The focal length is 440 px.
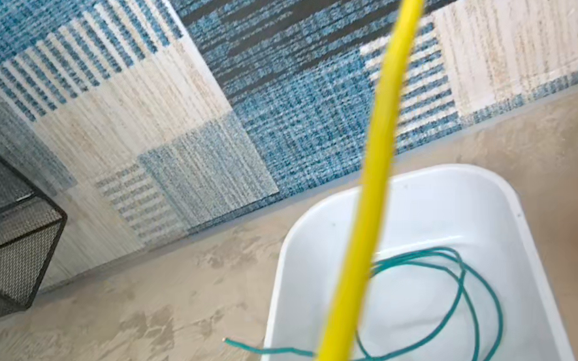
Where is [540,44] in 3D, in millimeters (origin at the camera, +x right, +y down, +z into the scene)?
(235, -119, 422)

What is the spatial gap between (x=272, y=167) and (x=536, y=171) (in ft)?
0.865

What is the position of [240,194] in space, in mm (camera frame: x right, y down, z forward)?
(-59, 16, 529)

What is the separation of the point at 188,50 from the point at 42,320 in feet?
1.231

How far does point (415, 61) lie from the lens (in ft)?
1.423

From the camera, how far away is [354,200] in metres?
0.347

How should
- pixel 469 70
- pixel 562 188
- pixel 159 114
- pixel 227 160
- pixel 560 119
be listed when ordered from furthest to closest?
pixel 227 160, pixel 159 114, pixel 469 70, pixel 560 119, pixel 562 188

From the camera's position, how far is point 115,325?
47.6 centimetres

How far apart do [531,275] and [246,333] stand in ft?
0.773

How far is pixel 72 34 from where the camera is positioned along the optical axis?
0.424 m

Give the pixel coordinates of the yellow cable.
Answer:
(376, 156)

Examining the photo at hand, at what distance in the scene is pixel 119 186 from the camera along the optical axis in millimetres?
527

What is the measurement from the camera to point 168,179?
520 millimetres

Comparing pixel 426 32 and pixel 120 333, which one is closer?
pixel 426 32

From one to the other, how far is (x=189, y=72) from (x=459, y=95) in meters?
0.274

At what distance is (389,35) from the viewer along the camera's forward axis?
42.1 centimetres

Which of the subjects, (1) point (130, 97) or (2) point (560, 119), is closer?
(2) point (560, 119)

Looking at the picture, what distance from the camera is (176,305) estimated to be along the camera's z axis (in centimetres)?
45.2
